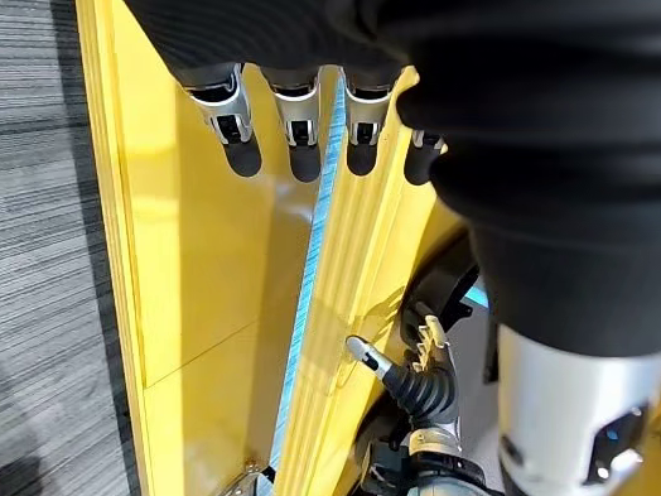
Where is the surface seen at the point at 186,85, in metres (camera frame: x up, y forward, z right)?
(0.044, 0.110, -0.039)

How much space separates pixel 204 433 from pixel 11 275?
0.53m

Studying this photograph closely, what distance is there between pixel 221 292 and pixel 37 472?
547 millimetres

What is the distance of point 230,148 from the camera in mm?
148

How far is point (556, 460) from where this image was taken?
0.07 m

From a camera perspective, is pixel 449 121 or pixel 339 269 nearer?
pixel 449 121

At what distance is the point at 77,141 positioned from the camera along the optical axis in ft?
1.94

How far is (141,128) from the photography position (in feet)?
1.57

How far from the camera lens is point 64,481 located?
2.838 ft

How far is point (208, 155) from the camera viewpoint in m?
0.57

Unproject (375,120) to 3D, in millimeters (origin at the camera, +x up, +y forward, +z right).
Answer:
(46, 146, 16)

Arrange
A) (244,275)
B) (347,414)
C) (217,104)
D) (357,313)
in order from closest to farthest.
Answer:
(217,104) < (357,313) < (347,414) < (244,275)

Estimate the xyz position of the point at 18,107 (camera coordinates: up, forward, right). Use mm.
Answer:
(180, 518, -402)

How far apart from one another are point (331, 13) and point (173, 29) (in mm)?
38

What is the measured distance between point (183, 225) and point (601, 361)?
0.59 meters

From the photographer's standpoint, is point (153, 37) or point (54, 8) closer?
point (153, 37)

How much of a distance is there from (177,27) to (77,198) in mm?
659

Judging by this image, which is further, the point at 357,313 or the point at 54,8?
the point at 54,8

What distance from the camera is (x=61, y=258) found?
2.141 feet

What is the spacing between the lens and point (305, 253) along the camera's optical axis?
3.034 feet

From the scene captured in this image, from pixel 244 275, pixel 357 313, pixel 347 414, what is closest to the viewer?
pixel 357 313

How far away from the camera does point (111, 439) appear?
930 millimetres

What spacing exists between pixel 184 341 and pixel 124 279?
0.654 ft
